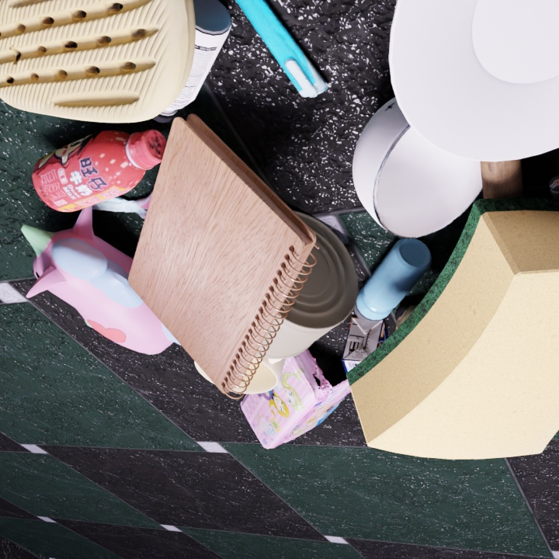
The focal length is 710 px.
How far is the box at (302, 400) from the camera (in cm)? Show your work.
Edges: (268, 448), (345, 380)
Real span ≈ 14.1 cm
Span in the image = √((345 - 268)² + (448 - 380)²) = 103 px
Depth = focal length · real span / span in the image = 710 · 14.1 / 103 = 97.2 cm
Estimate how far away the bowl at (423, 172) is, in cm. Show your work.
Edges: (360, 133), (465, 211)
Real span ≈ 9.9 cm
Span in the image = √((465 - 360)² + (211 - 133)²) = 131 px
Depth = focal length · real span / span in the image = 710 · 9.9 / 131 = 53.7 cm
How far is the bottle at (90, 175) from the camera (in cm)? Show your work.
Edges: (34, 189), (165, 140)
Real span ≈ 12.8 cm
Span in the image = √((165 - 34)² + (189 - 140)²) = 140 px
Depth = focal length · real span / span in the image = 710 · 12.8 / 140 = 64.9 cm
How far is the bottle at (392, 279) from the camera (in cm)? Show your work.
Edges: (422, 242), (359, 317)
Real span ≈ 10.0 cm
Span in the image = √((422 - 359)² + (317 - 242)²) = 98 px
Depth = focal length · real span / span in the image = 710 · 10.0 / 98 = 72.4 cm
